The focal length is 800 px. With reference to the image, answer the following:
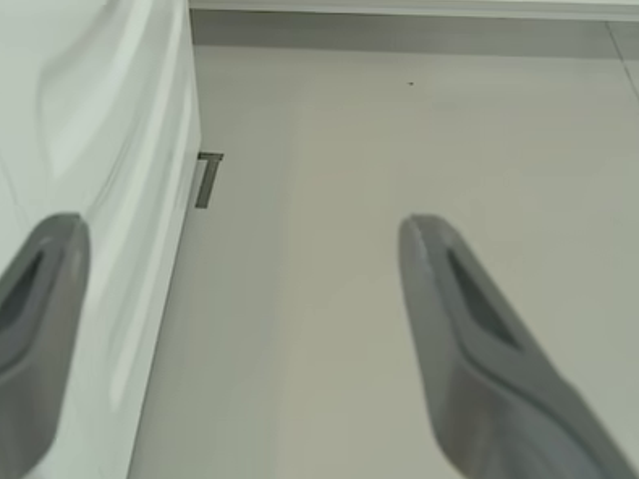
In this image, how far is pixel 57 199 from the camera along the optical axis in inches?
14.22

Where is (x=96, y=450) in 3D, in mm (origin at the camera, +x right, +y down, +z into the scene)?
(-128, 119, 436)

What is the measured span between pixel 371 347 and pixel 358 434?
0.082 m

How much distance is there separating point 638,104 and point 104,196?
649 mm

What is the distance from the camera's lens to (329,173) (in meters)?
0.798

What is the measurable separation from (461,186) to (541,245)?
0.319 ft

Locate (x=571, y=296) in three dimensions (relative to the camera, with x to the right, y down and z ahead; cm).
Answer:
(20.1, 4.6, 68.9)

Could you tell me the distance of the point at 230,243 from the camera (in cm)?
72.1

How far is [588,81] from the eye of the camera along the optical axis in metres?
0.924

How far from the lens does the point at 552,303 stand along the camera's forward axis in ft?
2.237

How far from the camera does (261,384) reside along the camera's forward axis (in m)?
0.612

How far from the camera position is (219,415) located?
0.589 metres

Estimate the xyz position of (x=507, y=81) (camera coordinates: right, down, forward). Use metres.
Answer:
(0.201, -0.179, 0.923)

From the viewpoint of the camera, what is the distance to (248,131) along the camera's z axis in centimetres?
84.7

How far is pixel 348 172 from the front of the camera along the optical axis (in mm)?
803
